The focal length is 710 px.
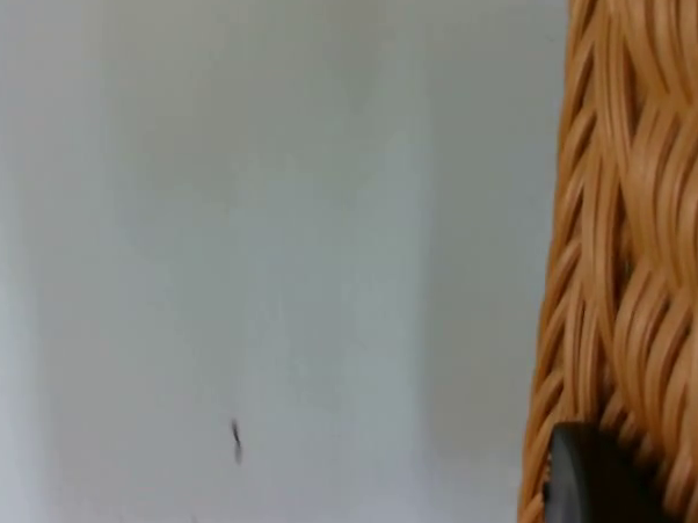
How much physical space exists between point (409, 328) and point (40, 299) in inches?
4.34

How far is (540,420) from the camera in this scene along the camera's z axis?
0.137m

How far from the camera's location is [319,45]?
185mm

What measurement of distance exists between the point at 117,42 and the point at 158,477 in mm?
117

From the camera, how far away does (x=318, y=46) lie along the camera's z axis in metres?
0.185

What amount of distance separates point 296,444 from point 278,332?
0.128 ft

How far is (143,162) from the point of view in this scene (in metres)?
0.178

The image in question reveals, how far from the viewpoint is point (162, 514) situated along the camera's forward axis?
0.205 meters

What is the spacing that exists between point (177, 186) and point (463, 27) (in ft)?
0.298

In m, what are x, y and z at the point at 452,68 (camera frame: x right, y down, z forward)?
(0.030, -0.055, 0.205)

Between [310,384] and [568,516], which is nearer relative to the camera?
[568,516]

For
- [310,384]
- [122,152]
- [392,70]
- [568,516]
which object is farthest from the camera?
[310,384]

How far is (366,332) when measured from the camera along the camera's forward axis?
8.85 inches

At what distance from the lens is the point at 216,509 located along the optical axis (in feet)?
0.704

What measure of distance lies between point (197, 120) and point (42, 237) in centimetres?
4.7

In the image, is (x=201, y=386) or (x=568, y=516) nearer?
(x=568, y=516)

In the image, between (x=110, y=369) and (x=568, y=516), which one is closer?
(x=568, y=516)

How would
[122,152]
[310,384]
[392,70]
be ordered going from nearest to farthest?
[122,152] → [392,70] → [310,384]

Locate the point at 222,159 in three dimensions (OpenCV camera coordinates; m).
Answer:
(-0.033, -0.027, 0.186)

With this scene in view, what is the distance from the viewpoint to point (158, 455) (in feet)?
0.658

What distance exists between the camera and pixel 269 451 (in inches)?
8.60

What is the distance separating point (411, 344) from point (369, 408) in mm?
25

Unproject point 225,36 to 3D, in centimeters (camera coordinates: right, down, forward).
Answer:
(-3.0, -5.5, 17.7)
